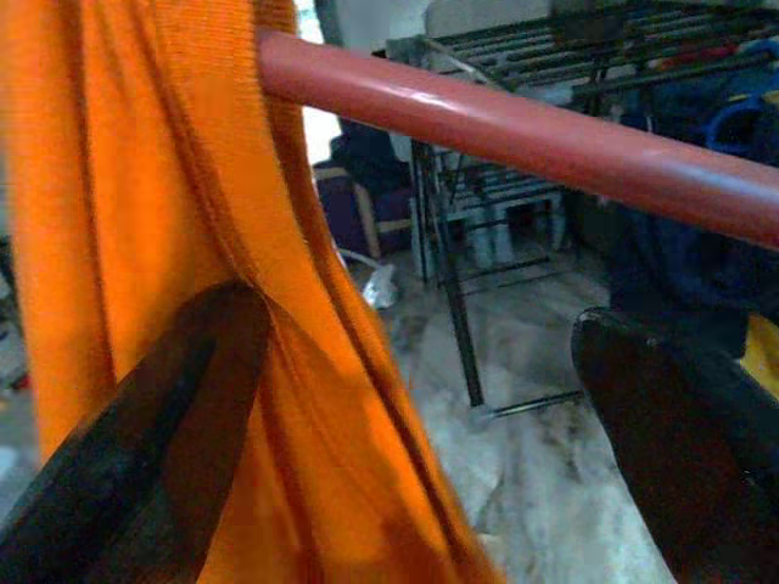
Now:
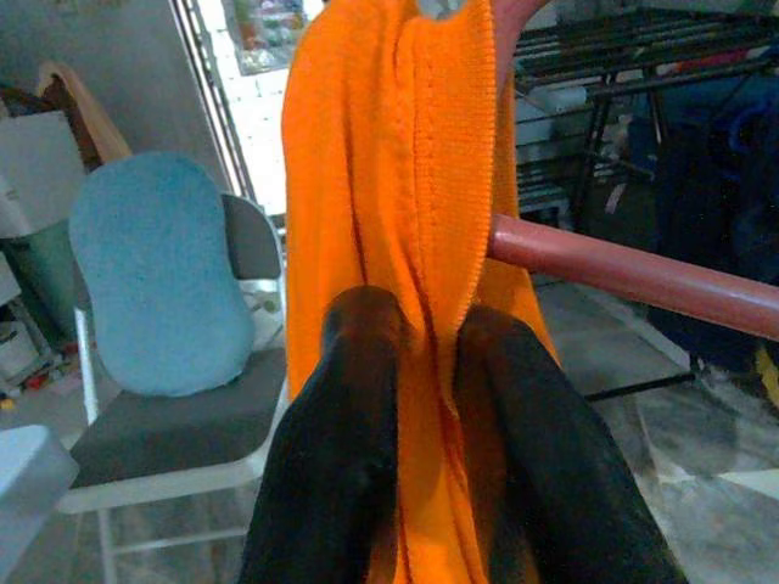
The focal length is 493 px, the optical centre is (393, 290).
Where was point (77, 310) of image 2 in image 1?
hidden
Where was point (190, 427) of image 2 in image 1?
hidden
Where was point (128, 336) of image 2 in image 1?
hidden
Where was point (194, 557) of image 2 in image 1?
hidden
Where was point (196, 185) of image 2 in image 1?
hidden
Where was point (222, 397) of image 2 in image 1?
hidden
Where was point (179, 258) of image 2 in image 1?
hidden
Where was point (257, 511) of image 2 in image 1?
on the gripper
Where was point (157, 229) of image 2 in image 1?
hidden
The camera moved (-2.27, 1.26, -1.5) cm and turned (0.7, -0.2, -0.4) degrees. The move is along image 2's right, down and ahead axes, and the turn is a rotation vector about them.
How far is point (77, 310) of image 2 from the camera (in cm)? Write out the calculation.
In image 1: hidden, so can't triangulate
Depth ≈ 92.5 cm
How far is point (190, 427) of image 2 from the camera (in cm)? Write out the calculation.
In image 1: hidden, so can't triangulate
Depth ≈ 80.5 cm
